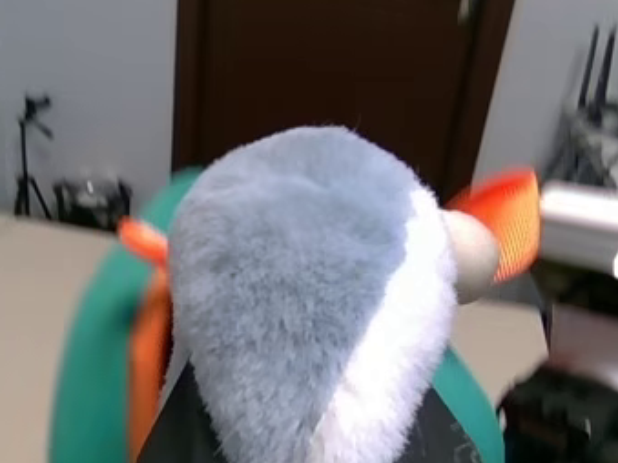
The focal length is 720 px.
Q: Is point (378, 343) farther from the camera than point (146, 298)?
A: no
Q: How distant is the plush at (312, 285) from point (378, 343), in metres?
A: 0.011 metres
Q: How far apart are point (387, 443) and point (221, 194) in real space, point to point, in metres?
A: 0.041 metres
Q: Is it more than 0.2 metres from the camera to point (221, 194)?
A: no
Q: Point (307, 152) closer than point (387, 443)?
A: no
